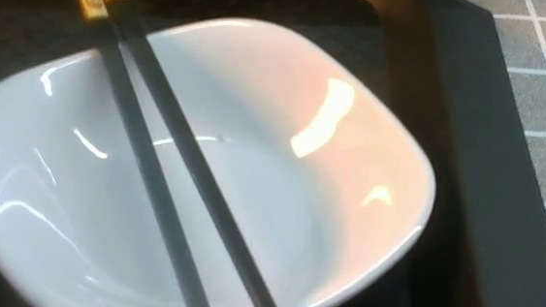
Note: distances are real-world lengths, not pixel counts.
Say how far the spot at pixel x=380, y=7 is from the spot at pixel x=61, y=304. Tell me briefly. Just about 21.1 centimeters.
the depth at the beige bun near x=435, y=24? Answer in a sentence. I'd need a view that shows the beige bun, and this one doesn't.
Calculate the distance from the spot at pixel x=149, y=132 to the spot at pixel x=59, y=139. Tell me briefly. About 2.9 centimeters.
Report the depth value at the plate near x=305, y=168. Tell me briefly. Roughly 28.9 centimeters from the viewpoint.
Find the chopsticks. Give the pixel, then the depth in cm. x=153, y=186, 27.3 centimeters
